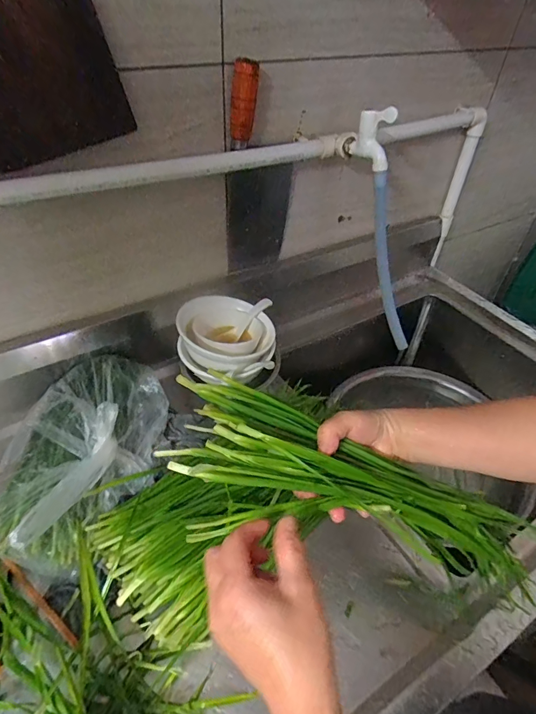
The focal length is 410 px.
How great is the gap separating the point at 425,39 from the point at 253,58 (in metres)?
0.40

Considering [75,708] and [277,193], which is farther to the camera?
[277,193]

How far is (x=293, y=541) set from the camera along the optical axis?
0.32 metres

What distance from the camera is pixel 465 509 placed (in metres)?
0.40

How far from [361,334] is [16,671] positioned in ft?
2.77

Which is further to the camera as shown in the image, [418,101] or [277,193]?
[418,101]

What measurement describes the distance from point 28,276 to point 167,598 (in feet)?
1.50

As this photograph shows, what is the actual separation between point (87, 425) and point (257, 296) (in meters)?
0.43

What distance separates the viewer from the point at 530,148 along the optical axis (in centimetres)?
107.1

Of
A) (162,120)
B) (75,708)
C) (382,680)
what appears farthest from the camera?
(162,120)

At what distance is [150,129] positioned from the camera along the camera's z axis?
56.3 cm

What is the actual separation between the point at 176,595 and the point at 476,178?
113.4 centimetres

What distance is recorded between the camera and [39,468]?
1.713 ft

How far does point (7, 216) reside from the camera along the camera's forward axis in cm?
52.5

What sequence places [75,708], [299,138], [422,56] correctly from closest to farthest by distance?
[75,708] → [299,138] → [422,56]

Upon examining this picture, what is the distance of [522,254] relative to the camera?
1.44 m

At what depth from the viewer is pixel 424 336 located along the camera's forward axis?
104.6 cm

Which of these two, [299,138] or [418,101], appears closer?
[299,138]

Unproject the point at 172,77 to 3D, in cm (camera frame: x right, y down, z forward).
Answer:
(-12.5, -36.8, 54.2)

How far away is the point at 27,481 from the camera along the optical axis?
0.51 meters

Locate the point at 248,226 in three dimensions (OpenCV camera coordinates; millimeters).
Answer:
(-35, -238, 749)

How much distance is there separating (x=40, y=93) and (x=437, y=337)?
3.016 ft

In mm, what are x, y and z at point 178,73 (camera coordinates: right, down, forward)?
(-117, -373, 544)
